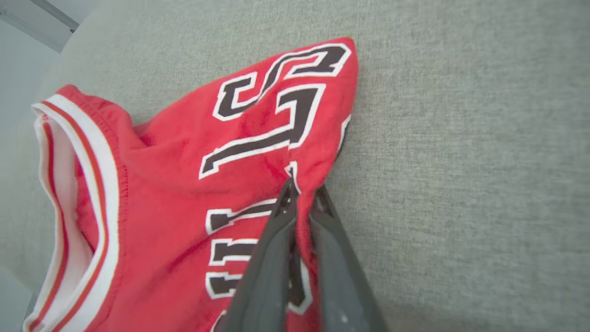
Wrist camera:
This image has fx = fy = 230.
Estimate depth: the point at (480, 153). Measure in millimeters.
90 mm.

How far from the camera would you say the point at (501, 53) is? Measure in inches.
3.8 in.

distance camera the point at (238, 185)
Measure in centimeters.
10.6 cm.

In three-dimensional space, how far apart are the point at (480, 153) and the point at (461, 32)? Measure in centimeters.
6.1 cm.

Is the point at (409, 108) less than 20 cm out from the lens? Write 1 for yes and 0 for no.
1

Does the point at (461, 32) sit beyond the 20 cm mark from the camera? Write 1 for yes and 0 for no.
0

